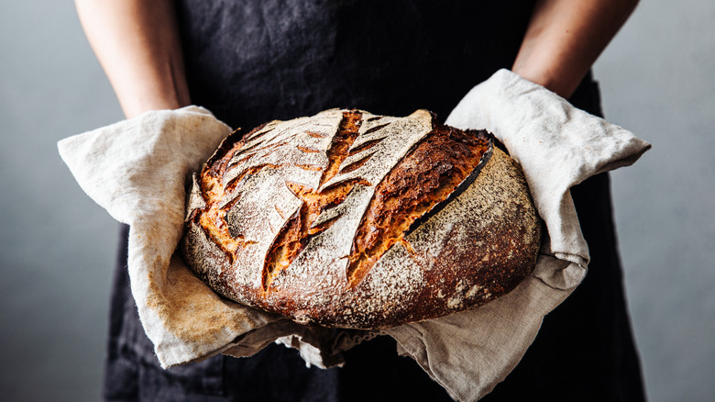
depth difference (the spot at 382,106 farther than the spot at 566,158) (cm): 20.9
the sourdough loaf camera range (cm): 53.5
the spot at 359,241 z distance from camera (cm): 53.3
viewer distance to the spot at 537,102 (cm): 63.6
the spot at 537,102 ↔ the sourdough loaf at 360,219 distance (cm): 22.5
direct distance the spot at 359,241–the spot at 566,158 (cm): 19.5
